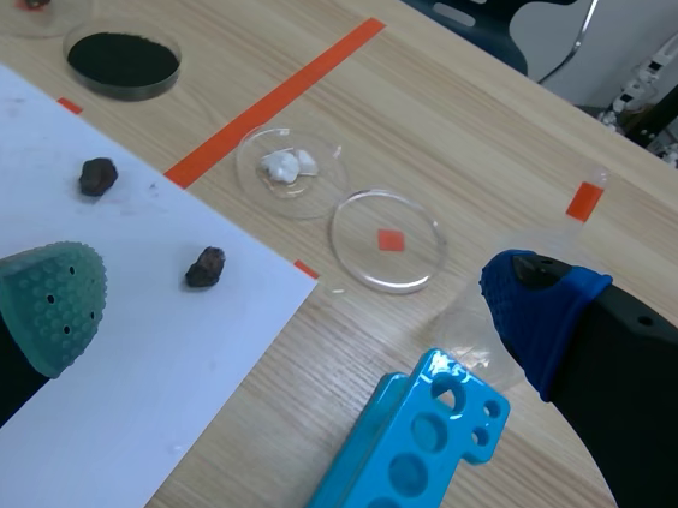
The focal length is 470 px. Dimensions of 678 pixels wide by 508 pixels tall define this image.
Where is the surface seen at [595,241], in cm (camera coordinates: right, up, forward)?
(23.9, 1.1, 43.5)

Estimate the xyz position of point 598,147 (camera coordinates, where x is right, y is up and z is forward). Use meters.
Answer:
(0.288, 0.119, 0.518)

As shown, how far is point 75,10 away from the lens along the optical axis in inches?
15.98

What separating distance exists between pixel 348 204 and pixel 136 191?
0.156 m

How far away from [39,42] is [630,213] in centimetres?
56.3

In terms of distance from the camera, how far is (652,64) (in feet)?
5.141

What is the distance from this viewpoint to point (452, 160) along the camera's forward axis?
43.9 cm

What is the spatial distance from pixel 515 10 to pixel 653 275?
0.917m

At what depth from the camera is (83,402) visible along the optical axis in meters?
0.251

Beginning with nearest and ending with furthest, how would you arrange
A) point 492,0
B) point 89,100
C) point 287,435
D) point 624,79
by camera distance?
1. point 287,435
2. point 89,100
3. point 492,0
4. point 624,79

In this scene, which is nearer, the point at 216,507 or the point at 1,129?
the point at 216,507

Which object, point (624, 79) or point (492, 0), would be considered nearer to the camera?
point (492, 0)

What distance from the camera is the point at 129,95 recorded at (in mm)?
371

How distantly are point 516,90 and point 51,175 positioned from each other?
1.547 feet

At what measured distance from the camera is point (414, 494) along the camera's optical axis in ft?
0.676

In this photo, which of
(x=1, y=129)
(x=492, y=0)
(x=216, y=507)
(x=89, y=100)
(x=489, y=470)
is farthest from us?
(x=492, y=0)

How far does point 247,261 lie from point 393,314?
0.358ft

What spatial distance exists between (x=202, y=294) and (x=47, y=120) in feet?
0.589

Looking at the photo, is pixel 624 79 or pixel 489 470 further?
pixel 624 79

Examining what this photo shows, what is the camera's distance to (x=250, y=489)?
0.252 meters

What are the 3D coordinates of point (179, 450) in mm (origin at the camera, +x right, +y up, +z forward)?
(-86, -107, 253)

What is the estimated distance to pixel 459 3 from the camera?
1153 millimetres

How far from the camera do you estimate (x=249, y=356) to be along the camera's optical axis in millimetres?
291
